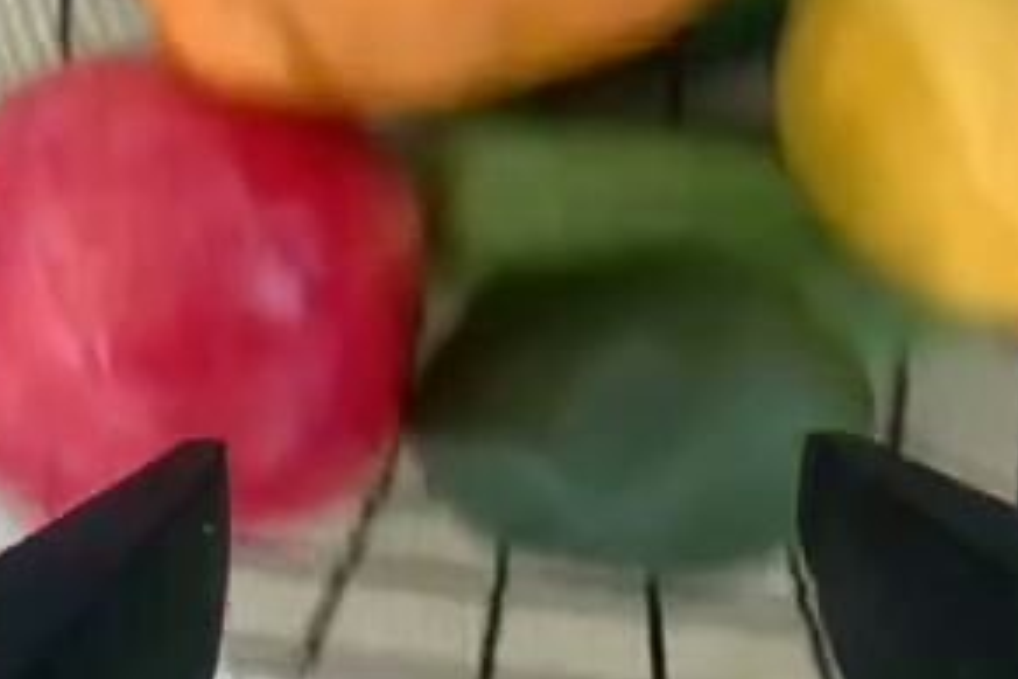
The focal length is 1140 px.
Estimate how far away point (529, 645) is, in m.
0.253
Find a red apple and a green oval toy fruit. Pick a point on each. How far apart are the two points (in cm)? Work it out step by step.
Red apple: at (169, 239), depth ≈ 15.1 cm
Green oval toy fruit: at (634, 383), depth ≈ 16.2 cm
Difference in the image plane ≈ 6.7 cm
Depth difference = 16.2 - 15.1 = 1.1 cm
Distance = sqrt(difference in the image plane^2 + depth difference^2) = sqrt(6.7^2 + 1.1^2) = 6.8 cm
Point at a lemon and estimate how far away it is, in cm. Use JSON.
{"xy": [995, 57], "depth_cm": 14.7}
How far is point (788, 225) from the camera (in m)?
0.183
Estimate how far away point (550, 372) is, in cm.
16.6
